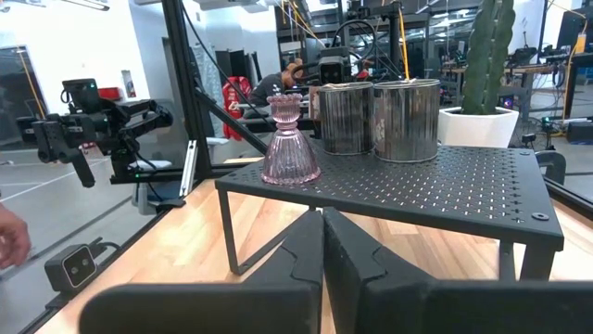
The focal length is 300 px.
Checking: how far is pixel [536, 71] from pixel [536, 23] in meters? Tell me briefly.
Straight-line distance, pixel [536, 71] to pixel [536, 23]: 0.71 metres.
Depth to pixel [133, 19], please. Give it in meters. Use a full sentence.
The z-distance from the camera to pixel [133, 19] is 4.21 metres.
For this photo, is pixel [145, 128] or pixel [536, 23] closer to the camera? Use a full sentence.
Measured from the camera, the closer of pixel [145, 128] and pixel [536, 23] is pixel [145, 128].
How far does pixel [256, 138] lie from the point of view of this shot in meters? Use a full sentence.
The camera sees pixel [256, 138] at a depth of 0.77 metres.
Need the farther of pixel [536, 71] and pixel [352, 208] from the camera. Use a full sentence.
Between pixel [536, 71] and pixel [352, 208], the greater distance from the camera belongs to pixel [536, 71].
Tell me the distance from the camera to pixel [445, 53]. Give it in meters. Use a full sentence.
Pixel [445, 53] has a depth from the camera of 4.30 metres.
